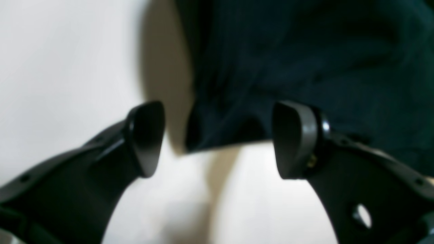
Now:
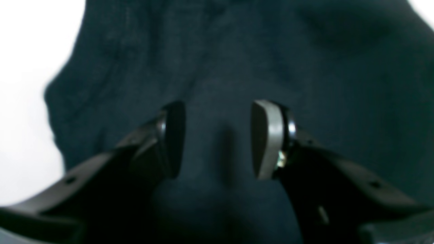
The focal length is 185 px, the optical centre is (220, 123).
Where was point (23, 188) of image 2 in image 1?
out of view
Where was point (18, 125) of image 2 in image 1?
out of view
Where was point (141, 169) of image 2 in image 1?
on the gripper
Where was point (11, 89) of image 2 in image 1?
out of view
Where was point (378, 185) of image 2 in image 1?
on the gripper
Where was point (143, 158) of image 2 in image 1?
on the gripper
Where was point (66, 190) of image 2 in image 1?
on the gripper
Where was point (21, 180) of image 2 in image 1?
out of view
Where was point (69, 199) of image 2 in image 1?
on the gripper
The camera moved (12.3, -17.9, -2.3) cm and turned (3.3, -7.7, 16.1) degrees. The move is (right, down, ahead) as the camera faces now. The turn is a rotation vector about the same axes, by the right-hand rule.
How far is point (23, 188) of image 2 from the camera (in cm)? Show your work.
Same point in image 1: out of view, so can't triangulate
Estimated depth ≈ 13.6 cm
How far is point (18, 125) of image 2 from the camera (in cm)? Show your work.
Same point in image 1: out of view, so can't triangulate
Estimated depth ≈ 13.2 cm
